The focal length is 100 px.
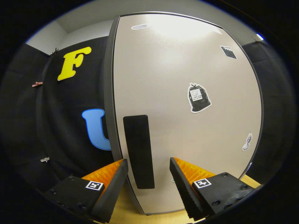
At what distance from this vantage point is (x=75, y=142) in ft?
1.784

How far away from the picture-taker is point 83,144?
1.818ft

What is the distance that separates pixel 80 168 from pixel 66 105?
0.547 m

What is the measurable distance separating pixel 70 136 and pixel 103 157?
0.282 meters

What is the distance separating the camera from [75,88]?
563mm

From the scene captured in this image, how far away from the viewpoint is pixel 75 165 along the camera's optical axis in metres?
0.529

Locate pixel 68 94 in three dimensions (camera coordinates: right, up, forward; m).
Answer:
(-0.567, 0.151, 0.552)

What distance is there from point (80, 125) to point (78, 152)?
232 millimetres

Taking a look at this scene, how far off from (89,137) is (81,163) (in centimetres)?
26.8

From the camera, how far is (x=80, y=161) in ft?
1.769

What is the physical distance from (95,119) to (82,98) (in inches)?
7.45

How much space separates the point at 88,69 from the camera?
1.908 feet

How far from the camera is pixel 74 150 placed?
1.761 ft

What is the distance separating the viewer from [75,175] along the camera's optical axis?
514 mm

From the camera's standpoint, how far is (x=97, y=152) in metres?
0.564

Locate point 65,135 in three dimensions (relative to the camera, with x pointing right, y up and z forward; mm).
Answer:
(-592, -180, 530)

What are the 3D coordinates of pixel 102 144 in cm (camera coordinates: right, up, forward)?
(-28.1, -22.4, 54.4)

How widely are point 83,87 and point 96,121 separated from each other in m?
0.284
